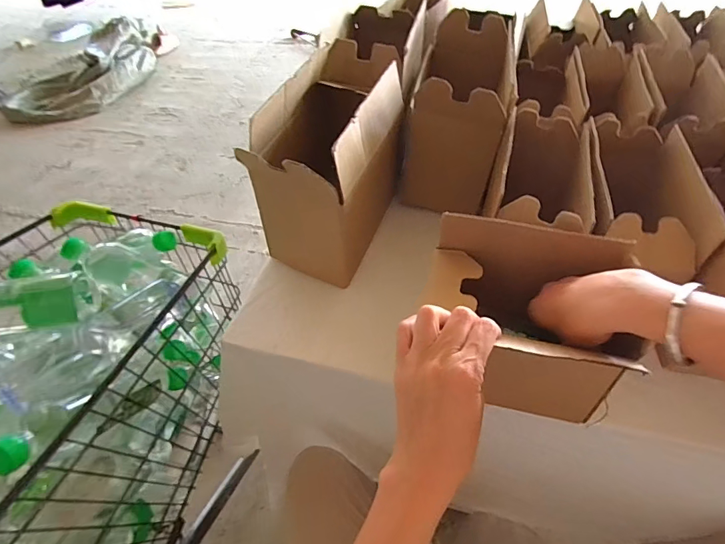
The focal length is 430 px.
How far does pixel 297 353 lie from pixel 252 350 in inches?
2.12

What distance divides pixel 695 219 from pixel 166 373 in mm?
677

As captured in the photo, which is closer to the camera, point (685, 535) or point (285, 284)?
point (285, 284)

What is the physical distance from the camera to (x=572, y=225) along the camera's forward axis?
41.2 centimetres

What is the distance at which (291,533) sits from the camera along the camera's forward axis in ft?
2.006

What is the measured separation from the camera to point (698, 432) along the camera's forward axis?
1.540ft

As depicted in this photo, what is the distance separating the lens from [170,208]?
1.864 meters

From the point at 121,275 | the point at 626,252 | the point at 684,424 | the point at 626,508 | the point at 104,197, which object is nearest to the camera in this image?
the point at 626,252

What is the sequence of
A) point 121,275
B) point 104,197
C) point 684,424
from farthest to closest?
point 104,197 → point 121,275 → point 684,424

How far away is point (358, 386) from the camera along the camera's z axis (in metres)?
0.597

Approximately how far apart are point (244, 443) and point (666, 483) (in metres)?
0.737

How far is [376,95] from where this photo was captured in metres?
0.527

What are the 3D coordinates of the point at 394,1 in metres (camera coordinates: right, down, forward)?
(0.066, -0.543, 0.859)

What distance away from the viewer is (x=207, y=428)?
0.743 metres

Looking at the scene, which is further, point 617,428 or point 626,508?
point 626,508

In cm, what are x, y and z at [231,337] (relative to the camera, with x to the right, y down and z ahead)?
(-16.2, 8.1, 55.4)

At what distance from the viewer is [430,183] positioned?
0.649m

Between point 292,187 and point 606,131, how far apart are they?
15.71 inches

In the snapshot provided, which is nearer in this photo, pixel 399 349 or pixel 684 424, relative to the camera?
pixel 399 349

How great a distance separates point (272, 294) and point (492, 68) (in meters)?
0.496

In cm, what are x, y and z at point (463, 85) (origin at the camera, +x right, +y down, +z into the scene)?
(17.1, -31.5, 71.1)

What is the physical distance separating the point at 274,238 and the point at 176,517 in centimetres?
45.4

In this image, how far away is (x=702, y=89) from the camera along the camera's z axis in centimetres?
64.9
